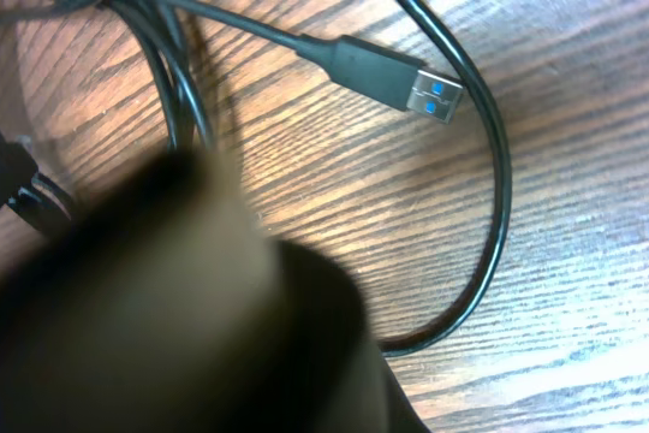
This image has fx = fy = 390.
- Can you estimate how wide the USB plug at 385,73 actually is? [centimeters]
- Around 1.4 centimetres.
- Please, the length of the USB plug at 385,73? [centimeters]
- Around 5.4 centimetres.
